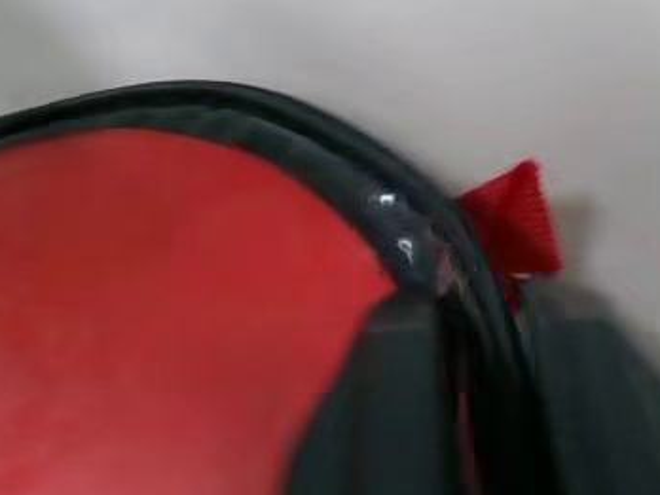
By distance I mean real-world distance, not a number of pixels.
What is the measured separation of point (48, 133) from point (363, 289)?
85 mm

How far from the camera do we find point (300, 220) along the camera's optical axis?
0.12m

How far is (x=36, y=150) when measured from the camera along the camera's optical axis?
0.504ft

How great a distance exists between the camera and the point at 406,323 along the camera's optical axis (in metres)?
0.08

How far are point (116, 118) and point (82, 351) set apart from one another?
0.05 m

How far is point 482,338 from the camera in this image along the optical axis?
0.287 feet

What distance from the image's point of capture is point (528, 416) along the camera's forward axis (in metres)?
0.08

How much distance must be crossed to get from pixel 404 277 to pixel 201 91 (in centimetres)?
6.1

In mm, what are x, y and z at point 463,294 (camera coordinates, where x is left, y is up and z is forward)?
(-17, -6, 93)

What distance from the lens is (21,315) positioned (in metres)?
0.13

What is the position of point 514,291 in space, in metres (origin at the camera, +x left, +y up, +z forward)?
(-0.025, -0.006, 0.100)

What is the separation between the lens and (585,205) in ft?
0.38

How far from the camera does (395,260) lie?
0.353 ft

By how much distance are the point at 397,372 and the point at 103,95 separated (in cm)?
10.5

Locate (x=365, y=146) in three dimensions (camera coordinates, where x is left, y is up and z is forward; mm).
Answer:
(-6, 16, 120)

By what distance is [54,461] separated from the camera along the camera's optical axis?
0.383ft
